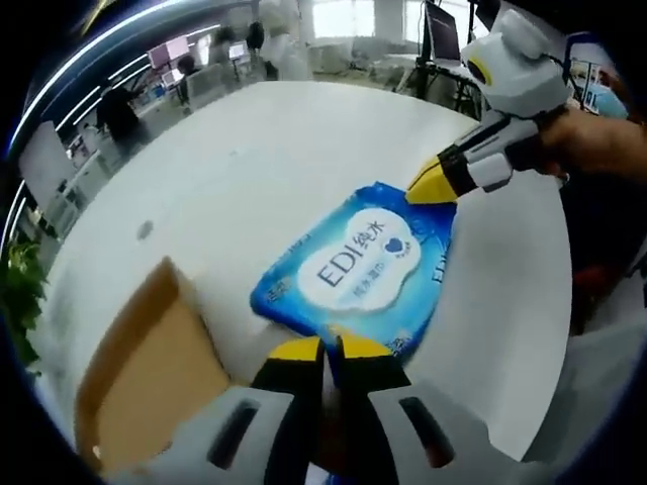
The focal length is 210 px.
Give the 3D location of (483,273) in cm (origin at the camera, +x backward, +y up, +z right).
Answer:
(-18.1, -3.4, 16.0)

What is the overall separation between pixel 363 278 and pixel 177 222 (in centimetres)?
27.5

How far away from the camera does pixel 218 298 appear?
0.19 meters

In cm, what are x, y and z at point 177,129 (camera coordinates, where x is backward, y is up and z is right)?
(-53.1, 39.3, -54.2)

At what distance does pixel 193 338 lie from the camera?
0.504ft

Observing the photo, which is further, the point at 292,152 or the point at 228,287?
the point at 292,152

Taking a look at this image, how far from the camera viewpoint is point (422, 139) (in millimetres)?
328

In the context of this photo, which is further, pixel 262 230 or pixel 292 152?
pixel 292 152

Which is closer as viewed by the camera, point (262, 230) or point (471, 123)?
point (262, 230)

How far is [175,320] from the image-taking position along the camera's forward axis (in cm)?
16.0

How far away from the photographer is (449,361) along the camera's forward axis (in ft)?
0.46

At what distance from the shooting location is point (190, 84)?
4.356 feet

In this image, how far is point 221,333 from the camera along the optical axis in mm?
167

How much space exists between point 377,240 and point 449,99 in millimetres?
2284

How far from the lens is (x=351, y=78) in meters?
3.16

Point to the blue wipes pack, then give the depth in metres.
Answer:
[353, 268], 0.159 metres

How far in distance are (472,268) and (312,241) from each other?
165 mm

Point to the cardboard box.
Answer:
(152, 375)

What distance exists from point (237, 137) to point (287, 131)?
4.58 inches
